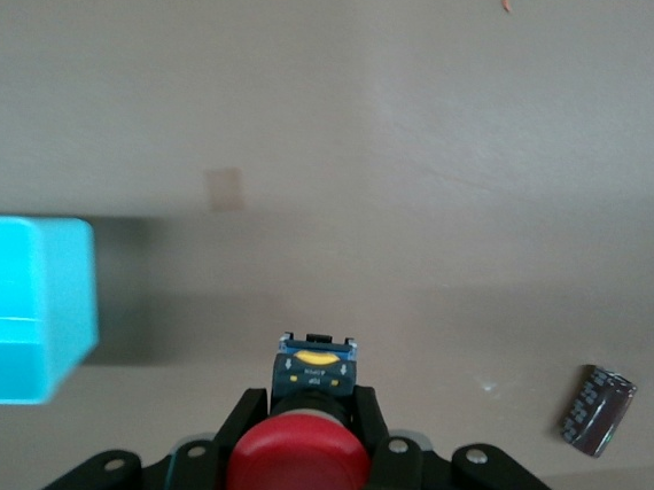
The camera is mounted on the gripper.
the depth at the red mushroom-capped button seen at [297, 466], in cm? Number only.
10

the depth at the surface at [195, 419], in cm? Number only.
33

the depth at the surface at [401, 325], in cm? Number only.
33

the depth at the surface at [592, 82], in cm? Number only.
30

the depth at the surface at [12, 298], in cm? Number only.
32

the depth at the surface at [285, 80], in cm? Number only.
30

